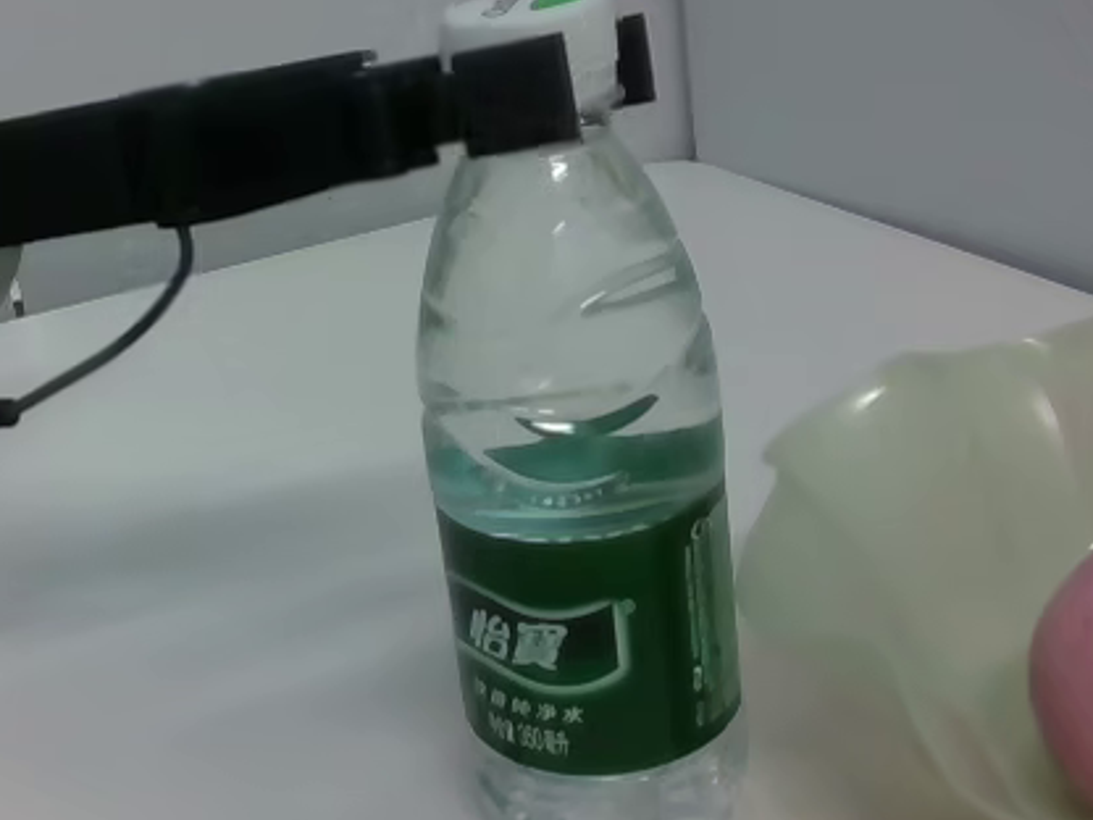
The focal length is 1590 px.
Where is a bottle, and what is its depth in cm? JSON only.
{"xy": [566, 353], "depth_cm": 29.3}
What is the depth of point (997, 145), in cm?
62.2
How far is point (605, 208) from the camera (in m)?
0.294
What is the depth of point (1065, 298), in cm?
58.4
